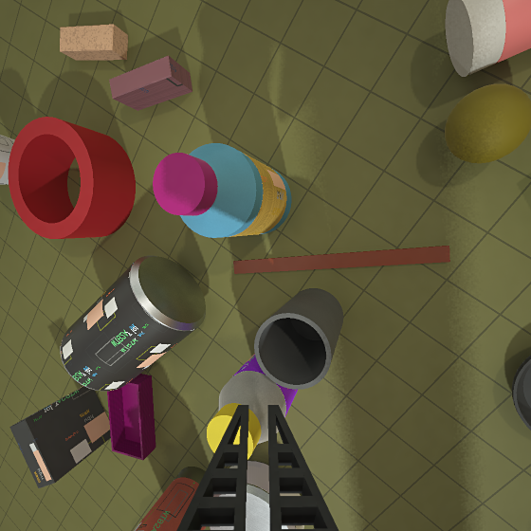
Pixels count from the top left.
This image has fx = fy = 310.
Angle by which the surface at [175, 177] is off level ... 0°
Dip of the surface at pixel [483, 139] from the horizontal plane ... 38°
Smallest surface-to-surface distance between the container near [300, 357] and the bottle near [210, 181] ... 5.5cm
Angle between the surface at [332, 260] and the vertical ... 90°
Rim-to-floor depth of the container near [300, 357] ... 7.4cm
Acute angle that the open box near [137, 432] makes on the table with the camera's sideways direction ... 89°
